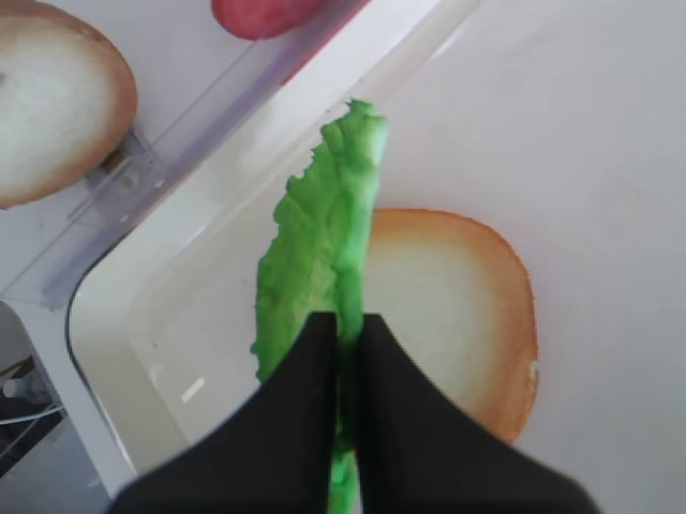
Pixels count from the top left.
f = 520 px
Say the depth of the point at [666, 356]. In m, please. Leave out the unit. 0.179
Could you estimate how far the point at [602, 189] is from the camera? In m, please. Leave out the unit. 0.195
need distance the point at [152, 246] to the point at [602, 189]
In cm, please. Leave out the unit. 18.3
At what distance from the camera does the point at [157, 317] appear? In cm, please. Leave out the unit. 23.4
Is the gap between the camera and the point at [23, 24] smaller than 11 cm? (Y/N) N
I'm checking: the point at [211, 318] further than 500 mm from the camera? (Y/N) N
